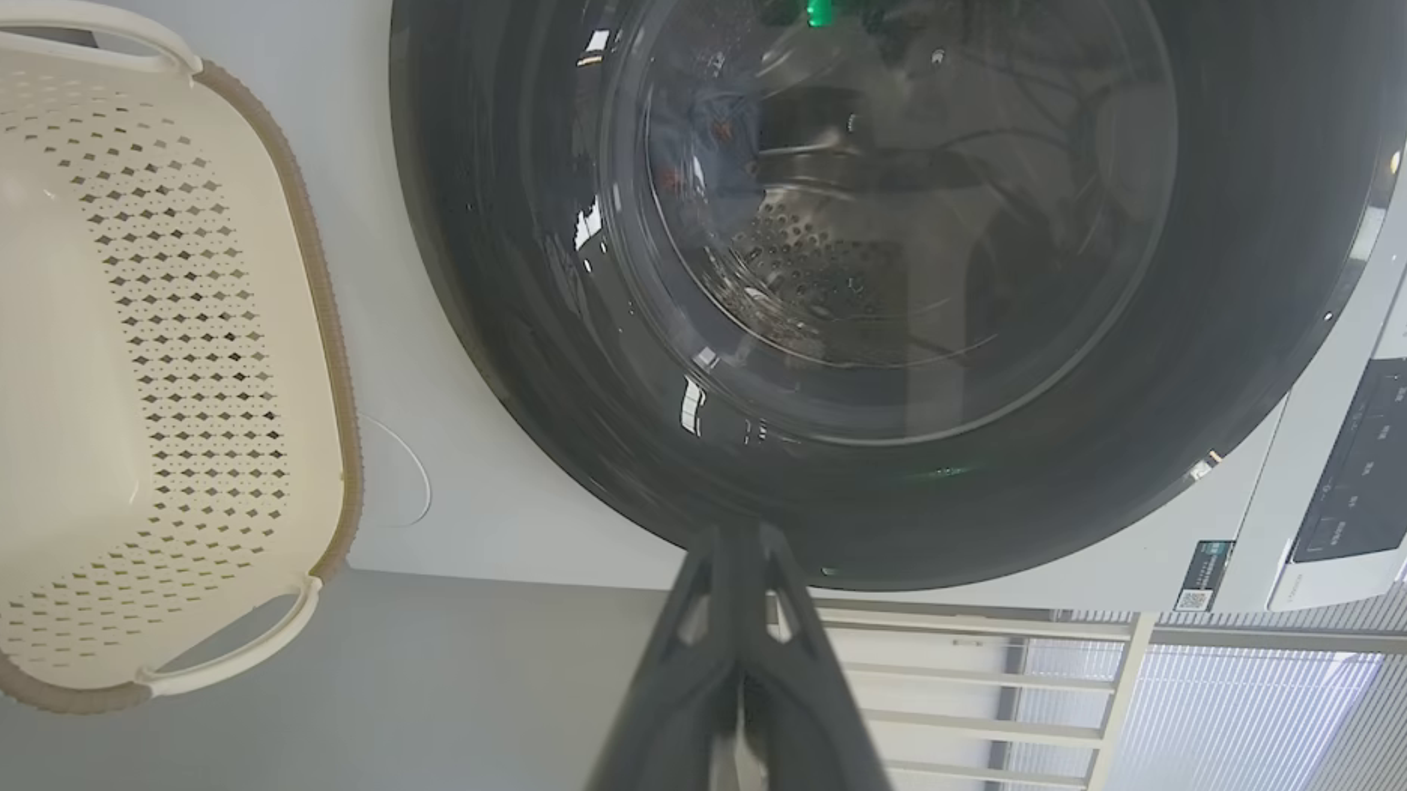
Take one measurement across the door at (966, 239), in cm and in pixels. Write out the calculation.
True span ≈ 45.6 cm
Endpoints: (418, 239), (1352, 239)
Span in the image = 1352 − 418 = 934 px
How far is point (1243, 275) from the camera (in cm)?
34.5
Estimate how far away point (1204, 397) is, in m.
0.369
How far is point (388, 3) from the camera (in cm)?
37.2
